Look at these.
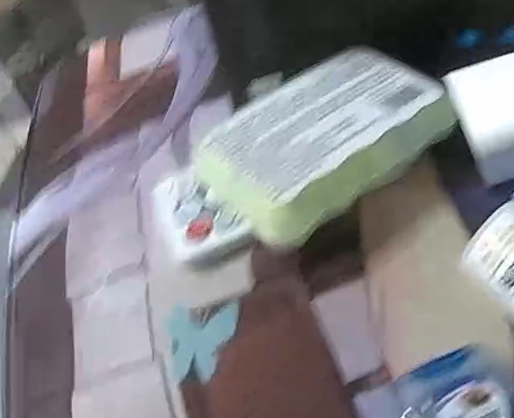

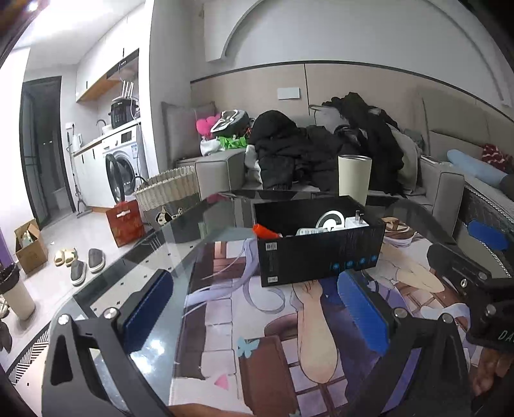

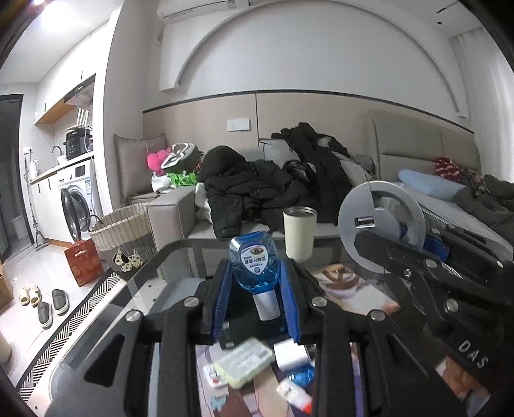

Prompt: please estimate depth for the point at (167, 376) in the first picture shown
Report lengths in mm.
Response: 136

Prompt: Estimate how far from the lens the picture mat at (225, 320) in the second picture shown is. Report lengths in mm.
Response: 200

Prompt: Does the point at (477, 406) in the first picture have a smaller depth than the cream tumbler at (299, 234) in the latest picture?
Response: Yep.

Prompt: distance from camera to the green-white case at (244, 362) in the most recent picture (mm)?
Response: 212

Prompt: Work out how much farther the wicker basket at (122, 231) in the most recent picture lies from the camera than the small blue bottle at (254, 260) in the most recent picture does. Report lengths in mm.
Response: 829

